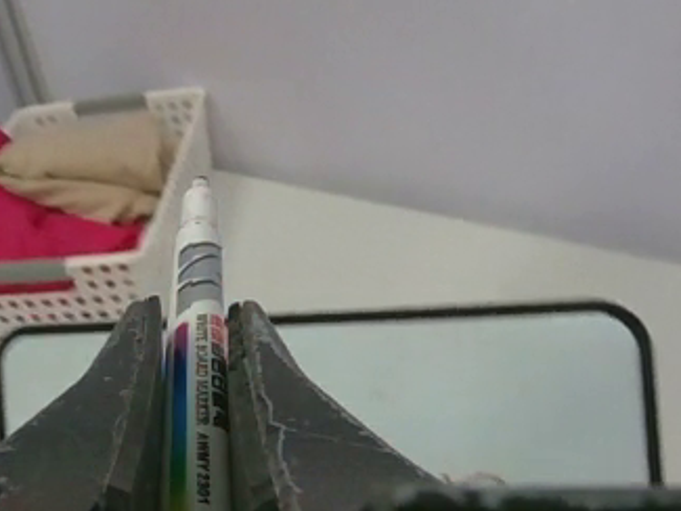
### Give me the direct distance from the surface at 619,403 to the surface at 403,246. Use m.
Approx. 0.404 meters

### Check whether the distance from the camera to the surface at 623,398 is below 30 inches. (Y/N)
Y

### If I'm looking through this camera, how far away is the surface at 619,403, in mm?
Approx. 381 millimeters

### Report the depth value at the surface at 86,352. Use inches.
Approx. 16.5 inches

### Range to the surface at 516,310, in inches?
Approx. 15.2 inches

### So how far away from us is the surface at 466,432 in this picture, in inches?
Approx. 15.4 inches

